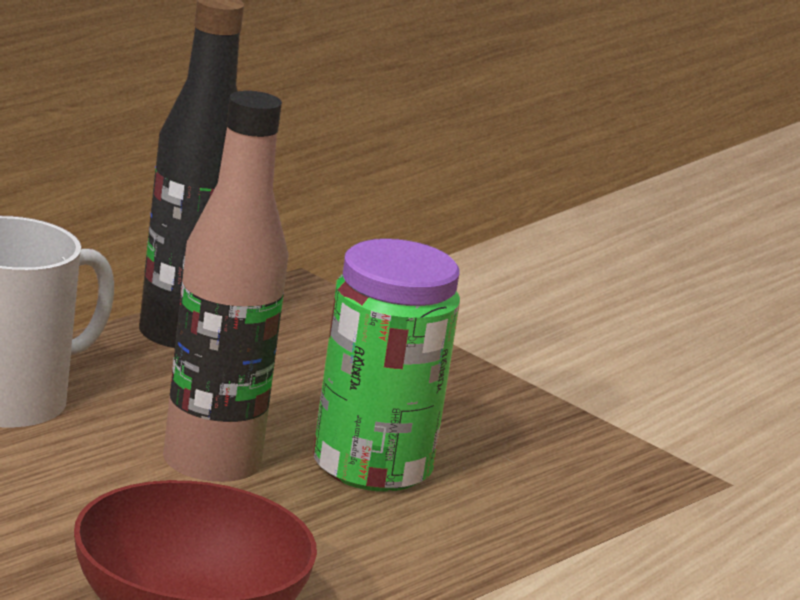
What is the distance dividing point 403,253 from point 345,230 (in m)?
2.16

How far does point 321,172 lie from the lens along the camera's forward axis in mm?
3857

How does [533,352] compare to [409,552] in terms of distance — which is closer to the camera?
[409,552]

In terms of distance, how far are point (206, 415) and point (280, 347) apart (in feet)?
0.69

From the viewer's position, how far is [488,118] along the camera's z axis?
420.5 cm

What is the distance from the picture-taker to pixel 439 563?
56.44 inches

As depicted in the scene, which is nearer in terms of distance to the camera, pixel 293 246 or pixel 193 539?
pixel 193 539

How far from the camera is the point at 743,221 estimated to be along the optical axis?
202.5 cm

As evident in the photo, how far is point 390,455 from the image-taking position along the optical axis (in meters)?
1.49

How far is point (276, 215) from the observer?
1.45m

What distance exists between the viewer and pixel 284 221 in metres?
3.65

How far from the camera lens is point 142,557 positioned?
4.496 ft

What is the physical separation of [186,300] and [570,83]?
9.981 ft

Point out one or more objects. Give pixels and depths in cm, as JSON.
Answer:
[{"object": "mug", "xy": [42, 316], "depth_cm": 149.4}, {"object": "bottle", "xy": [230, 307], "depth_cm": 144.3}]

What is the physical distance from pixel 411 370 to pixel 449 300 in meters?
0.05

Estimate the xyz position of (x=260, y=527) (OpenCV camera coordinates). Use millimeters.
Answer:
(-77, 126, 1379)

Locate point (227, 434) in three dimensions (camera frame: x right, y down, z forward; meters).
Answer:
(-0.102, 0.080, 1.476)

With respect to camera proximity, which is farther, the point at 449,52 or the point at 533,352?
the point at 449,52
